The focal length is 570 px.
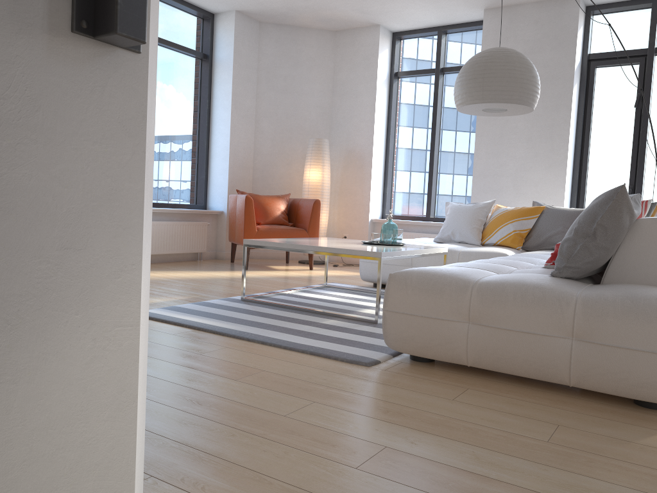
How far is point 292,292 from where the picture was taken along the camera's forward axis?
4.50 m

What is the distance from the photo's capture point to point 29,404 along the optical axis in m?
0.80

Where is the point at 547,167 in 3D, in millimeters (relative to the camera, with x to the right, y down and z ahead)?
(2318, -832, 6020)

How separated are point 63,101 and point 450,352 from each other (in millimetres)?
2006

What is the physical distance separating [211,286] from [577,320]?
3.16 meters

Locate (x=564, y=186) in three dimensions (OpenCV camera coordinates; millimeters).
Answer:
(2465, -625, 5931)

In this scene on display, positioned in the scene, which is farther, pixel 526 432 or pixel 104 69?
pixel 526 432

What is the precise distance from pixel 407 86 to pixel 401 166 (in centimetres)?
103

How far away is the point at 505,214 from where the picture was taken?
16.8 feet

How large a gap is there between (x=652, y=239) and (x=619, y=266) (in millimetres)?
176

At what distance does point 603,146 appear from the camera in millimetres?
6146

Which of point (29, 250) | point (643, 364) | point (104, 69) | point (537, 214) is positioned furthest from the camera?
point (537, 214)

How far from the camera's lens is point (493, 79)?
3.83m

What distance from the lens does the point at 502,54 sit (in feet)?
12.7

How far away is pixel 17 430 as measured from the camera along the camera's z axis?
0.78 m

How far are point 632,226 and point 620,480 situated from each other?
1.36m

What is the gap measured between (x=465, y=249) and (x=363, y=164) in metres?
2.81

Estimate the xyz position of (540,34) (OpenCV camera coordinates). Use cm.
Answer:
(224, -224, 602)

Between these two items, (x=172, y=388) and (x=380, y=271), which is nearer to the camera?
(x=172, y=388)

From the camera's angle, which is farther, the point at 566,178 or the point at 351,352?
the point at 566,178

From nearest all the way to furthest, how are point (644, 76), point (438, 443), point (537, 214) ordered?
point (438, 443)
point (537, 214)
point (644, 76)

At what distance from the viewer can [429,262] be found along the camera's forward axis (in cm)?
479

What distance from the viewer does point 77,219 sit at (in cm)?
84
